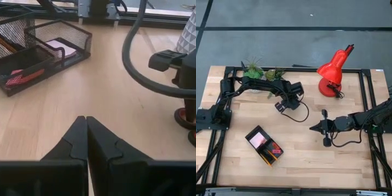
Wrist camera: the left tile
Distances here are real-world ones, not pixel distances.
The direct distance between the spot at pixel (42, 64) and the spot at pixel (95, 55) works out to 15 cm.
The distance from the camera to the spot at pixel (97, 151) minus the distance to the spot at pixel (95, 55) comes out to -33 cm.
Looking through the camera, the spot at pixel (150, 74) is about 39 cm away.
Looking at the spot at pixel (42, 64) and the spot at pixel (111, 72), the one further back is the spot at pixel (111, 72).
